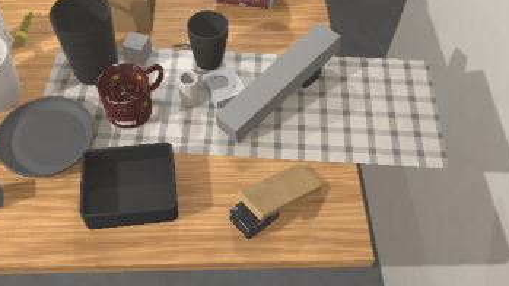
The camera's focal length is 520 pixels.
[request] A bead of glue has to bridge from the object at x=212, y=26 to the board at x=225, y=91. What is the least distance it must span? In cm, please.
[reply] 1.6 centimetres
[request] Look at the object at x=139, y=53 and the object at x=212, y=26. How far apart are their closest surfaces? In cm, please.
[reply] 7.3 centimetres
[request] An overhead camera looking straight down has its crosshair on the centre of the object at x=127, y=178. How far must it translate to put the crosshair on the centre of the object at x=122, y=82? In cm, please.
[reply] 15.4 centimetres
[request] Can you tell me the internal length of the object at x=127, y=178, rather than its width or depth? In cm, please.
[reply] 12.6 centimetres
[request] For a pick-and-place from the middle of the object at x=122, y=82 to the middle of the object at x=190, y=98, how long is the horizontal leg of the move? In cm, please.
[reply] 10.1 centimetres
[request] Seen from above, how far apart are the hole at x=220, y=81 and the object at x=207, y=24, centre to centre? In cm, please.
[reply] 6.9 centimetres
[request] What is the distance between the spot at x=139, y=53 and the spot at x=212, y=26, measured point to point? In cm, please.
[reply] 13.2 centimetres
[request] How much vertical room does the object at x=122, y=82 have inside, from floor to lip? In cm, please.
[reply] 6.2 centimetres
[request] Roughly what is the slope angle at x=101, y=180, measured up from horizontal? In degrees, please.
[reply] 0°
